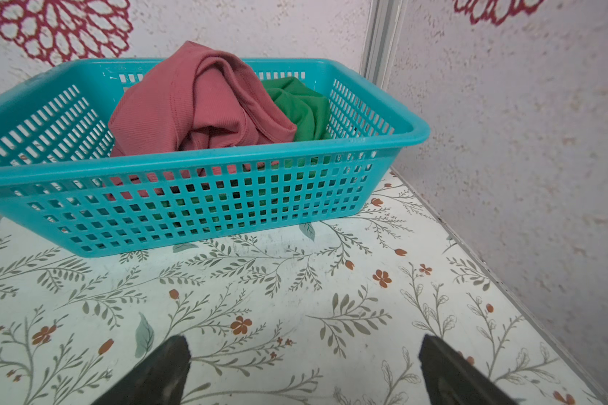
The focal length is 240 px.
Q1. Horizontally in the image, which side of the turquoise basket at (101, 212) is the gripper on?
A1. Right

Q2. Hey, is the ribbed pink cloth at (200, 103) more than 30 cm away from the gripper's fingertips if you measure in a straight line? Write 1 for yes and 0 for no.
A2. 0

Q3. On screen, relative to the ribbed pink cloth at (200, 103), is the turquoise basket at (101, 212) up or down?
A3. Down

